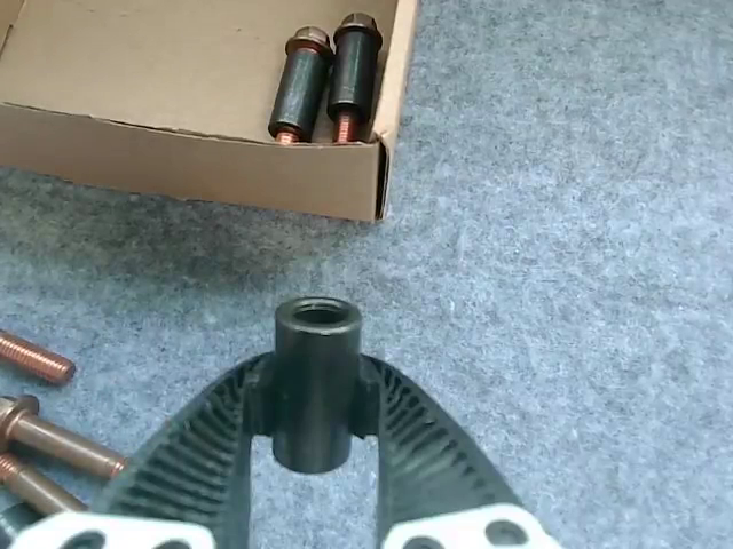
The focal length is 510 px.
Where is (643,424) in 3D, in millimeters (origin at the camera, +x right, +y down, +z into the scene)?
(97, 54, 187)

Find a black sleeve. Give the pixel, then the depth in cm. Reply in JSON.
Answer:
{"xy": [312, 344], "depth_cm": 10.9}

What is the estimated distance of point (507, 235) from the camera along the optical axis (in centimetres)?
20.9

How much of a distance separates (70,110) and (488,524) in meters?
0.241

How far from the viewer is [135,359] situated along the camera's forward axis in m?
0.199

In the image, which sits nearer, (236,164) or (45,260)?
(236,164)

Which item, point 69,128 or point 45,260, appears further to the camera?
point 45,260

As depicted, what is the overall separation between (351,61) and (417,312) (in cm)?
10.2

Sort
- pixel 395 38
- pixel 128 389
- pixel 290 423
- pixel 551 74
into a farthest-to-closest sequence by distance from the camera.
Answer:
pixel 551 74 → pixel 128 389 → pixel 395 38 → pixel 290 423

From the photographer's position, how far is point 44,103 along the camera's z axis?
0.230 metres

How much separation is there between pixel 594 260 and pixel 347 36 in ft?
0.437

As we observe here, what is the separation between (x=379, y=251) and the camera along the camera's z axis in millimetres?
209

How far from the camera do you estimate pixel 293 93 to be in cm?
20.1

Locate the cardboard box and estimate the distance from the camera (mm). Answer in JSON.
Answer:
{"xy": [196, 154], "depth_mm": 169}

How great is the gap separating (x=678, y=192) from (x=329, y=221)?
0.144m

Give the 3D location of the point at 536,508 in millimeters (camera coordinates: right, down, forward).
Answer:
(56, 81, 180)

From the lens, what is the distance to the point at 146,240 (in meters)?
0.213

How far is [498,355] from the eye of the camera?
196 millimetres

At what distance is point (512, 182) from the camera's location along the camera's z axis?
215mm
